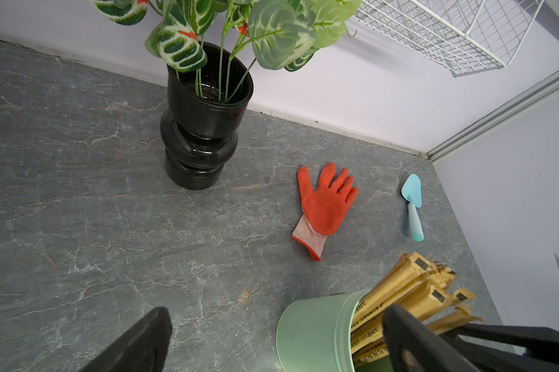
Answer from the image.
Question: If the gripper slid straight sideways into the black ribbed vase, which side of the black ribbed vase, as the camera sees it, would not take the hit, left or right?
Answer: left

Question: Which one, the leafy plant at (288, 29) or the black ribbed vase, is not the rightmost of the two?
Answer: the black ribbed vase

